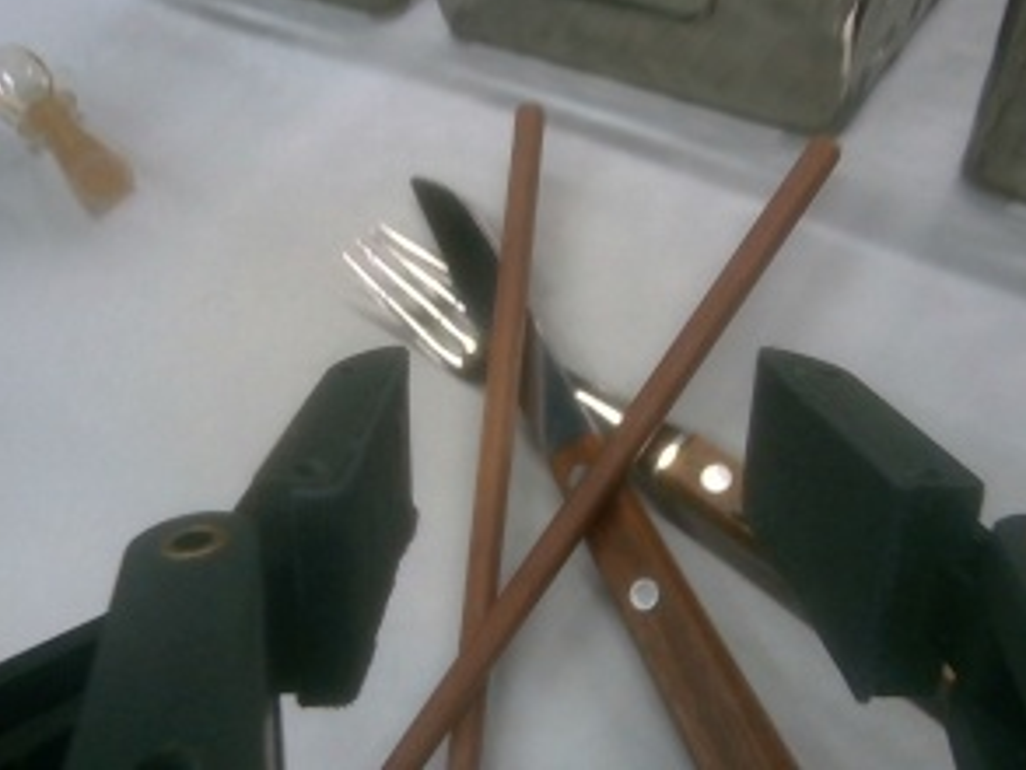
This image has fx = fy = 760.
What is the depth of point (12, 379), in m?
0.242
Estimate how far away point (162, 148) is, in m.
0.291
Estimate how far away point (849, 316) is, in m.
0.177
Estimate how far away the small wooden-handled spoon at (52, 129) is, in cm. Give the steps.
Physical span ≈ 2.2 cm
Endpoints: (33, 146), (76, 110)
Apparent span = sqrt((76 - 33)^2 + (146 - 110)^2) = 56 px
Depth = focal length * physical span / apparent span = 760 * 2.2 / 56 = 29.9 cm
